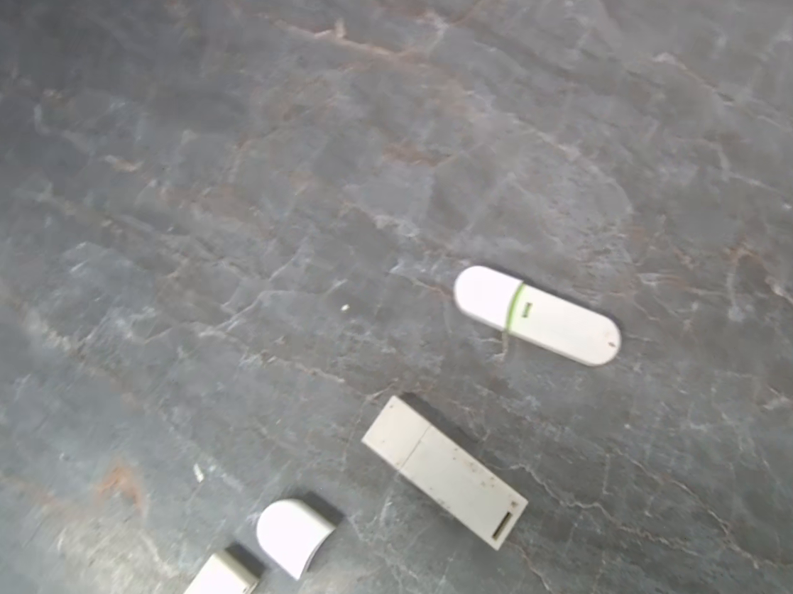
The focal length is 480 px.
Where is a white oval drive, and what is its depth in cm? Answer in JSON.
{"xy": [537, 314], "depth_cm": 16.7}
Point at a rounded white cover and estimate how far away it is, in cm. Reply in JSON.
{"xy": [295, 532], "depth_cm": 15.2}
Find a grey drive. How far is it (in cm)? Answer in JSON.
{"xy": [446, 470], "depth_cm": 15.7}
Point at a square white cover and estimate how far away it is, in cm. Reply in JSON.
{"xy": [218, 585], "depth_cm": 14.9}
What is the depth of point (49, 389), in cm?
16.6
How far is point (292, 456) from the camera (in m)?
0.164
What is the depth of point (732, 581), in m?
0.160
